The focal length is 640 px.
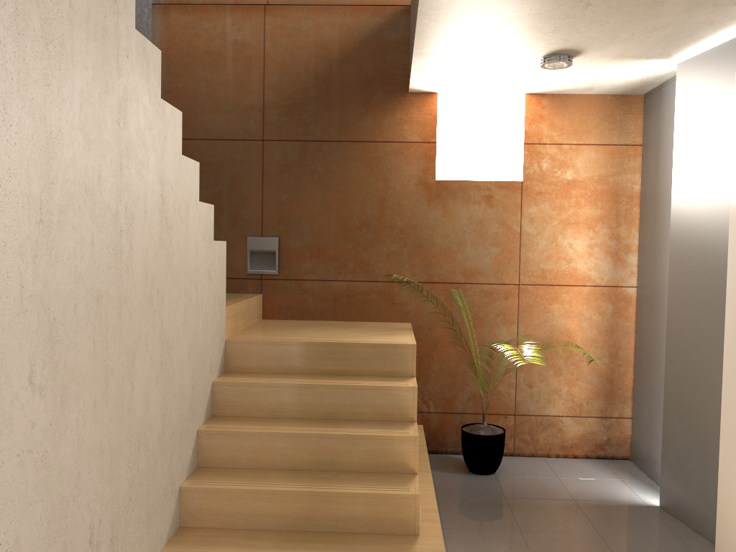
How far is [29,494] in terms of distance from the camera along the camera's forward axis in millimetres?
1614

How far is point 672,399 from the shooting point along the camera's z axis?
3.54 meters

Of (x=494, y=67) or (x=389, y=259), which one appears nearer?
(x=494, y=67)

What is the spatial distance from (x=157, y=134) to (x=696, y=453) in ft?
10.0

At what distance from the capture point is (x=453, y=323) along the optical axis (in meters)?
4.09

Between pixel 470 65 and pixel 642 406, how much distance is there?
249 cm

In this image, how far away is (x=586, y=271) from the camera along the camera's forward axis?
441cm

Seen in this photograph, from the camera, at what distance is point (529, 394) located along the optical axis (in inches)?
176

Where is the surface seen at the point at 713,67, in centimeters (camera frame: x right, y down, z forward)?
(175, -106, 324)

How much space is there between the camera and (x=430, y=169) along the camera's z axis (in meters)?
4.42

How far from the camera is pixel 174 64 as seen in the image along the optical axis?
446cm

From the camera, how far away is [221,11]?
4.43 metres

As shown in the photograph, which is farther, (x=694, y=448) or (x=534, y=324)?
(x=534, y=324)

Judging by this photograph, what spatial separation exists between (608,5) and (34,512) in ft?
9.40

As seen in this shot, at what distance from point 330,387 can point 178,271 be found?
1.01 m

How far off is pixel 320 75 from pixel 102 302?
2879 mm

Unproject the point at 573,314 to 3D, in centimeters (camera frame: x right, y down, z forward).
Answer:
(143, 27, 443)

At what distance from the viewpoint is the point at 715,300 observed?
126 inches

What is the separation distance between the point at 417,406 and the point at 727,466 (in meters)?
2.11

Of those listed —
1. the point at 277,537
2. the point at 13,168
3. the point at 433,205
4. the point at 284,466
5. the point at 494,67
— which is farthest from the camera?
the point at 433,205

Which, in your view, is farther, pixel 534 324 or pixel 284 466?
pixel 534 324

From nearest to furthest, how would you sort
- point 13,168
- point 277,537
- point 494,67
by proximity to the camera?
point 13,168
point 277,537
point 494,67

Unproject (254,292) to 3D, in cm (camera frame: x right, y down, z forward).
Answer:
(-80, 11, 450)
